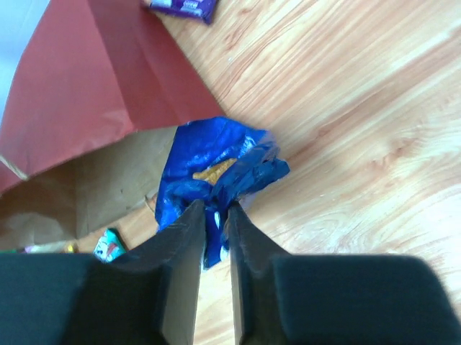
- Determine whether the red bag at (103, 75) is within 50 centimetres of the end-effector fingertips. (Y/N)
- Y.
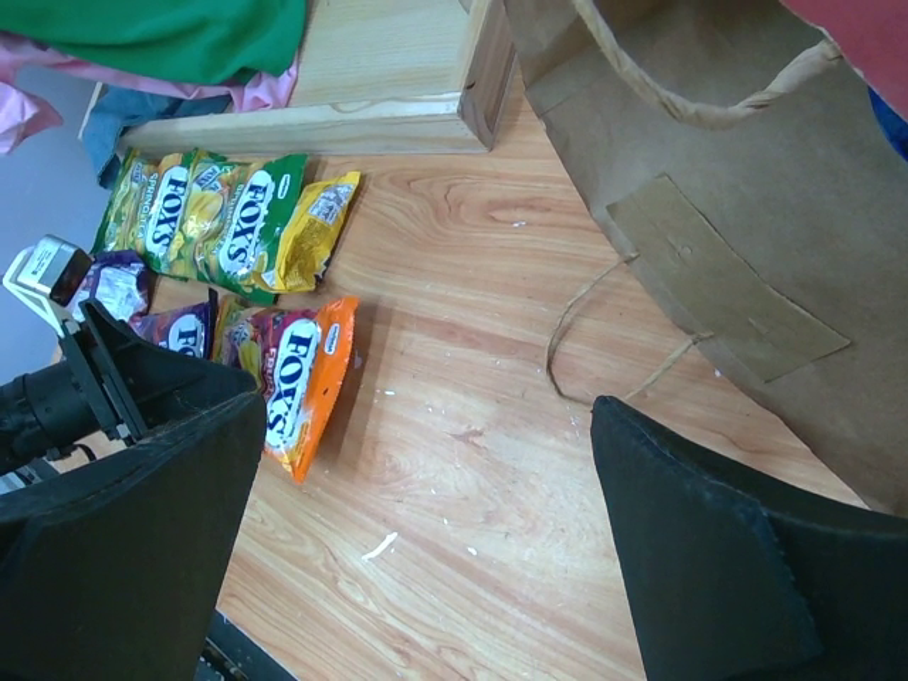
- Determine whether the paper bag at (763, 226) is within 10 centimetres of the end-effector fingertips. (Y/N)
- N.
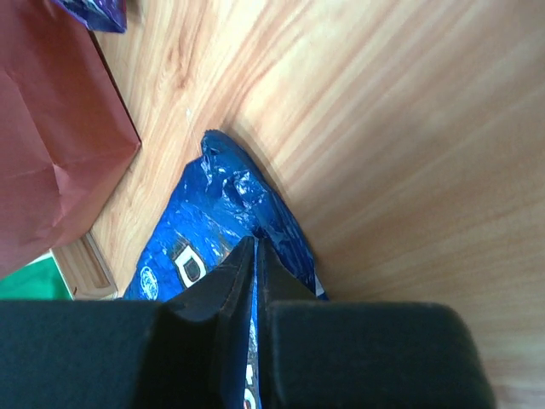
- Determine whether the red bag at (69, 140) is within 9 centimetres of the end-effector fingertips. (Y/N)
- N.
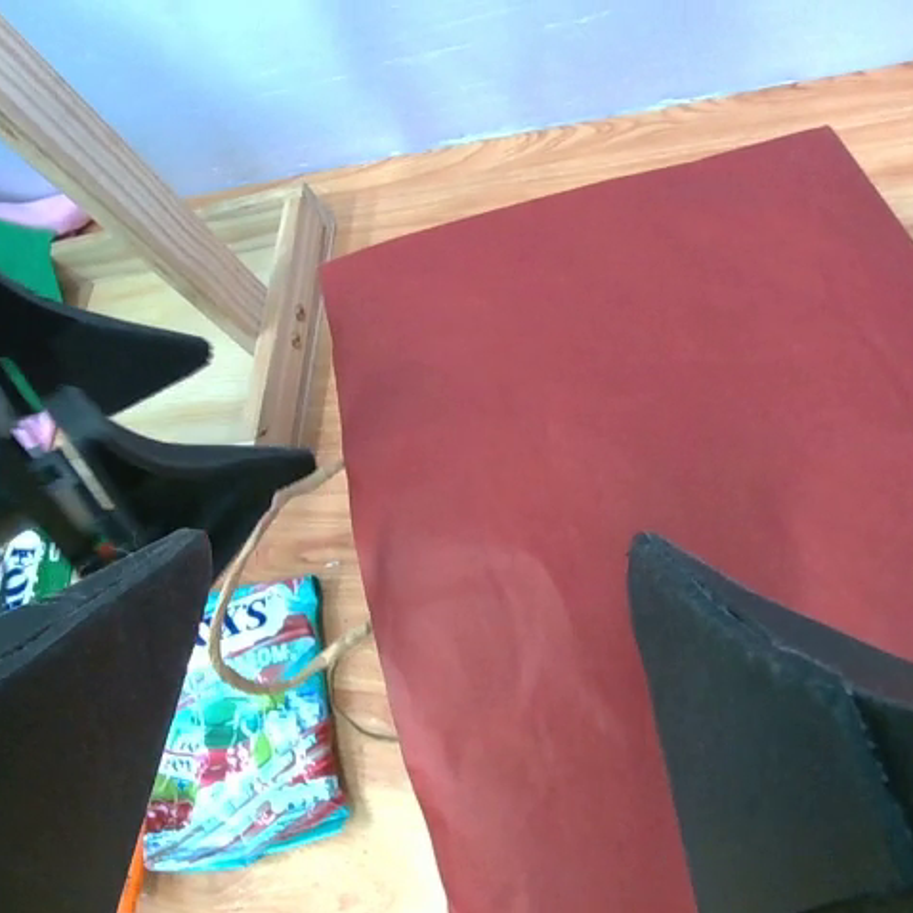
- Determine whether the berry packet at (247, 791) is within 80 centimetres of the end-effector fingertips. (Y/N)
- Y.
